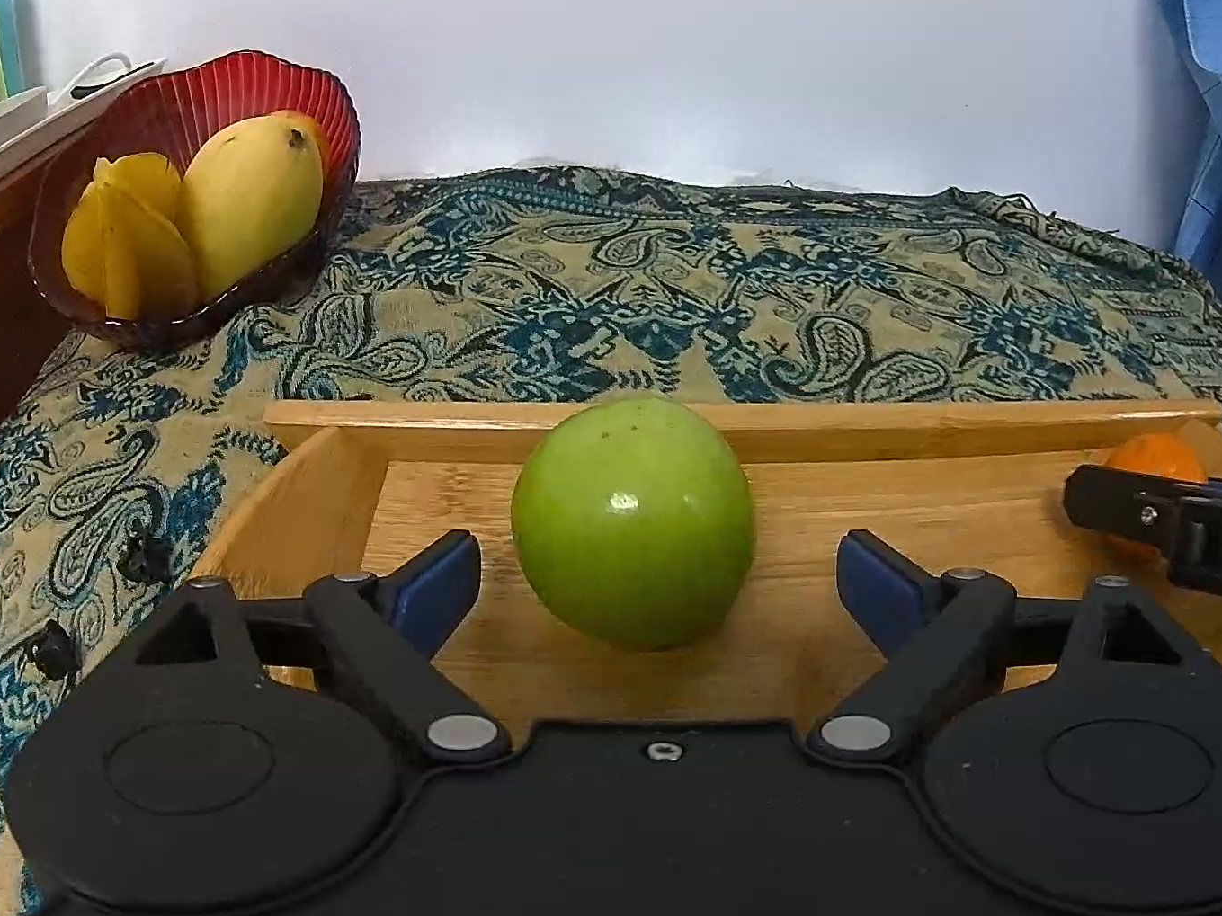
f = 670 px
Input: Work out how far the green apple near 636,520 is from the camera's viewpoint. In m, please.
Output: Roughly 0.139m from the viewpoint.
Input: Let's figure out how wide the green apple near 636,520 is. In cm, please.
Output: 5.8cm, roughly.
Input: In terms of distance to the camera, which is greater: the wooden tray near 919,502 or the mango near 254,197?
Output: the mango
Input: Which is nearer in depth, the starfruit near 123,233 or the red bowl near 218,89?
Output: The starfruit, I think.
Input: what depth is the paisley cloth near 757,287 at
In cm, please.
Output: Looks like 33.1cm.
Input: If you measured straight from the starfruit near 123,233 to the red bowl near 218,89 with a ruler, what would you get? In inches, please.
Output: Roughly 7.4in.
